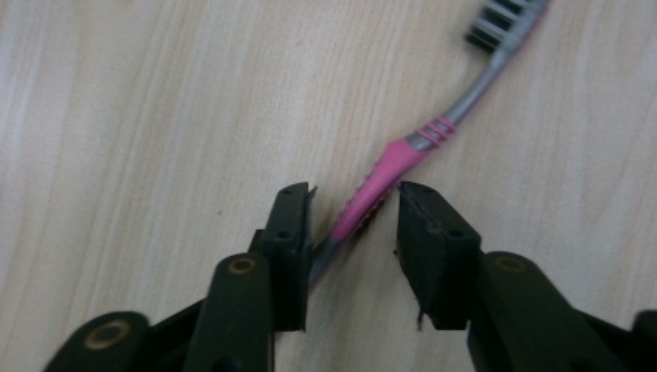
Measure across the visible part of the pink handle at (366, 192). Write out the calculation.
Real size ≈ 3.2 cm
Edge pixels: (335, 225), (410, 146)
Apparent size = √((410 - 335)² + (225 - 146)²) = 109 px
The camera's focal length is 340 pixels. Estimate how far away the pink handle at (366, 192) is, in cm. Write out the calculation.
Distance = focal length × real size / apparent size = 340 × 3.2 / 109 = 10.0 cm
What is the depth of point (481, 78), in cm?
11.2
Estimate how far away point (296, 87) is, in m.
0.119
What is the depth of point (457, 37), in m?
0.115
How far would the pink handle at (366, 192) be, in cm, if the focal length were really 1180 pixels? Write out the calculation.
Distance = focal length × real size / apparent size = 1180 × 3.2 / 109 = 34.6 cm
